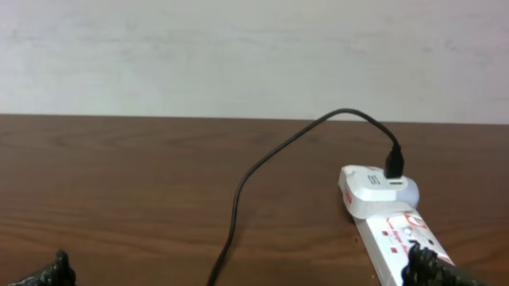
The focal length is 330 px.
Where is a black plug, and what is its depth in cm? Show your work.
Location: (393, 169)
Endpoints: (393, 146), (393, 177)
Span in pixels = 177 − 146 = 31 px
True span ≈ 3.3 cm
Depth = focal length × true span ÷ span in pixels = 330 × 3.3 ÷ 31 = 35.1 cm
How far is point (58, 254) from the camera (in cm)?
32.5
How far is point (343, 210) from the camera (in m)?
0.381
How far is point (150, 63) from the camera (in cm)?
57.3
